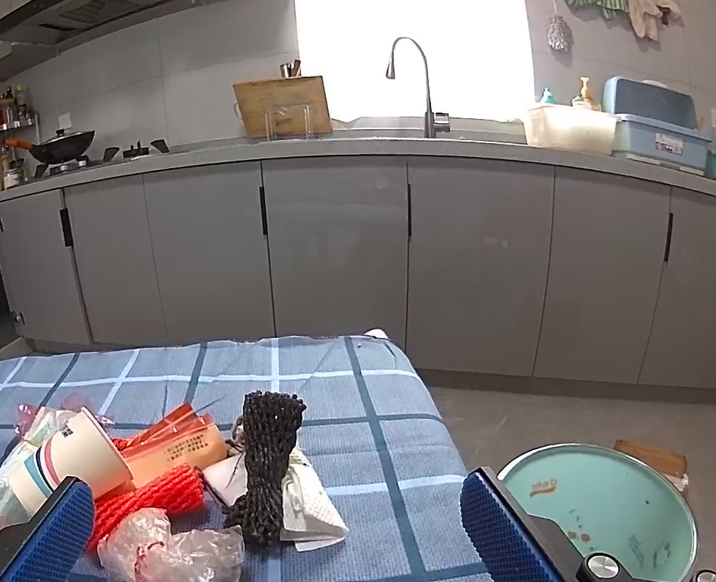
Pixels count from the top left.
| dist the mint-green bin seen at (600, 517) to point (145, 249) | 148 cm. |
| dist point (320, 124) to point (6, 568) | 173 cm. |
| dist point (546, 257) to point (166, 42) | 177 cm. |
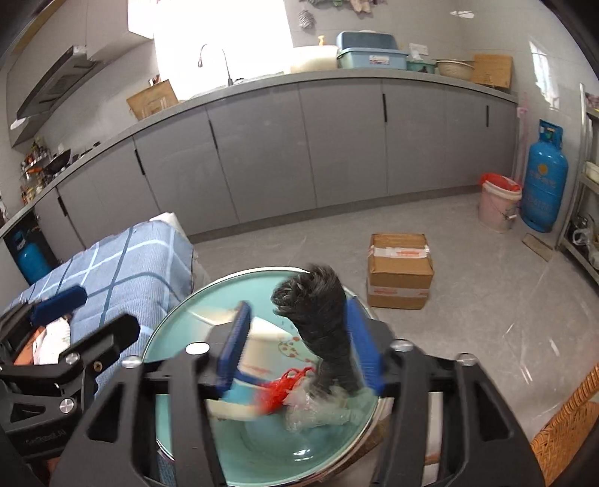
| dist point (242, 276) to the taped cardboard box seen at (400, 271) | 54 cm. |
| dist point (128, 175) to point (384, 261) | 128 cm. |
| dist point (400, 76) to point (204, 100) | 92 cm. |
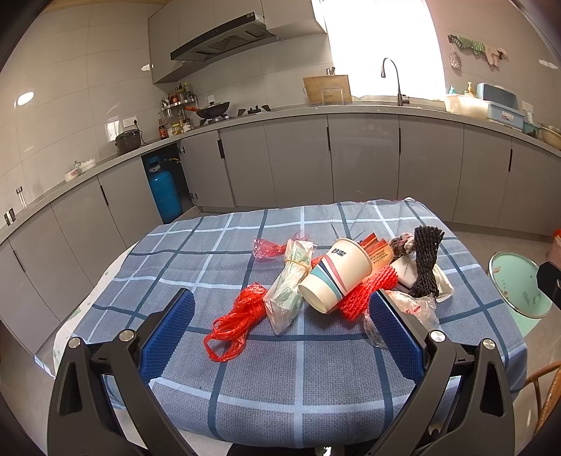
| dist the blue checked tablecloth seen at (298, 386) to the striped paper cup seen at (336, 275) | 15 cm. |
| dist the green-printed bag seen at (289, 288) to point (253, 352) | 11 cm. |
| dist point (320, 139) to point (218, 282) | 111 cm. |
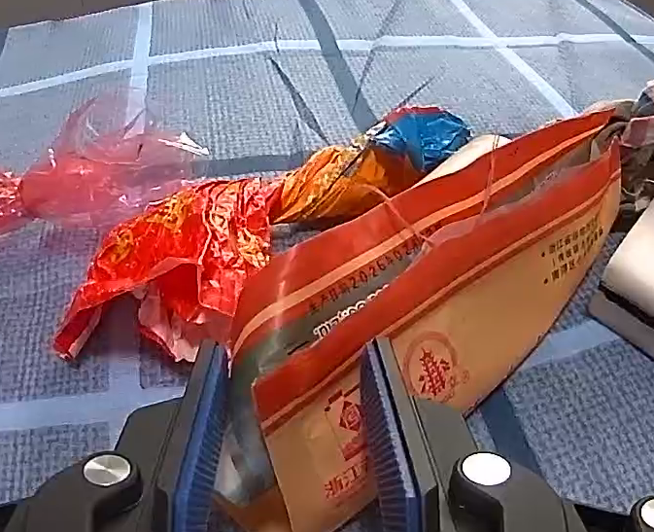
| dist point (62, 452) to the pouch seen at (446, 291) | 11 cm. |
| dist point (653, 8) to point (252, 150) | 116 cm. |
| dist point (238, 346) to point (45, 98) | 23 cm. |
